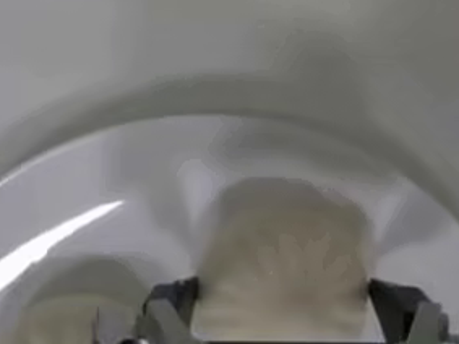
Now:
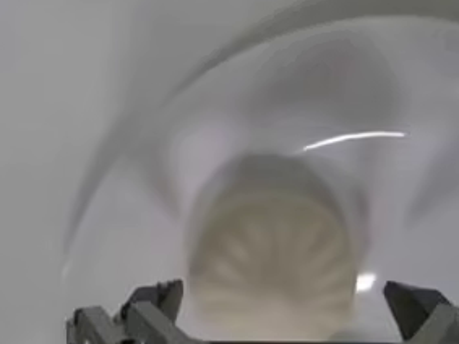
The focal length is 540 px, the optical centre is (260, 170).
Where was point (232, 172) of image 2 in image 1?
[44, 272]
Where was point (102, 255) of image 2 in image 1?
out of view
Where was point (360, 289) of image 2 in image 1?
out of view
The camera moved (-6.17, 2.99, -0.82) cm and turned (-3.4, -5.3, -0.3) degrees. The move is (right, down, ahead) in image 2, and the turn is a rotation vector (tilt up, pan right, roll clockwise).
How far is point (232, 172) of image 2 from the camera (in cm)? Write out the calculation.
Match in image 1: (44, 272)
Lens distortion: small
Corrected for the turn = (44, 272) rotated by (3.4, 5.3, 0.3) degrees = (101, 235)
Shift in x = 101 - 232 = -131 px
Pixels from centre = 101 - 260 = -159 px
Depth = (focal length * move right - pixels from centre * move ahead) / shift = (540 * (-6.17) - (-159) * (-0.82)) / (-131) = (-3331.8 - 130.38) / (-131) = -3462.18 / (-131) = 26.4 cm
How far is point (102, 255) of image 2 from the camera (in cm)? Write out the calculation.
Match in image 1: out of view, so can't triangulate
Depth: about 25.0 cm
